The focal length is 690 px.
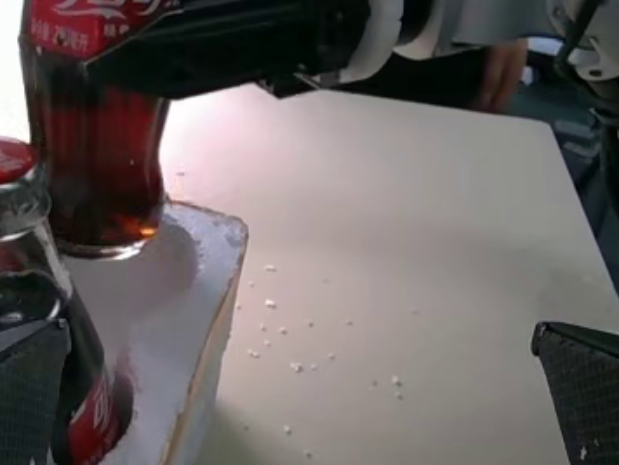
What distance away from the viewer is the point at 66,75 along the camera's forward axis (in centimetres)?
21.5

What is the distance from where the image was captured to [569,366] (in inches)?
3.77

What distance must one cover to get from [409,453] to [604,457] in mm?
249

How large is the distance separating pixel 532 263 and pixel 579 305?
1.81 inches

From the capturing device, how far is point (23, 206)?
159 mm

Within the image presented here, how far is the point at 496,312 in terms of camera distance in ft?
1.406

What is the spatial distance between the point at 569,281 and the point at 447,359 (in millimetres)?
135

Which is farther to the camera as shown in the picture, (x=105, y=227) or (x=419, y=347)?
(x=419, y=347)

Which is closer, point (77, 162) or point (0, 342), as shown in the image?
point (0, 342)

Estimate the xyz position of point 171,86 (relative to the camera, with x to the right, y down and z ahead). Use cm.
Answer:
(-4.4, -4.6, 21.9)

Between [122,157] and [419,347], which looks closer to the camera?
[122,157]

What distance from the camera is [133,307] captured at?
23.8 cm

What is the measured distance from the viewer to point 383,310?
41.1 cm

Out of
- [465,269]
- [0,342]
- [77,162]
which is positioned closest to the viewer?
[0,342]

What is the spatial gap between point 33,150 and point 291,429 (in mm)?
203

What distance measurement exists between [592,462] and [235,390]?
0.262 metres

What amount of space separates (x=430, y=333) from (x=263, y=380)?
0.108m

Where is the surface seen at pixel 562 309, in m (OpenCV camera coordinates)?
(0.155, 0.048, 0.442)

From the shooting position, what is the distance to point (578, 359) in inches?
3.70

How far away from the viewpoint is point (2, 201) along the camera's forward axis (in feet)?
0.512

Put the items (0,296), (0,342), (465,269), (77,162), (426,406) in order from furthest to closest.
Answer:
(465,269)
(426,406)
(77,162)
(0,296)
(0,342)

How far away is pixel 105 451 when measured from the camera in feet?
0.632

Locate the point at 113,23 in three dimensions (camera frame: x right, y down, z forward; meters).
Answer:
(-0.059, -0.063, 0.208)
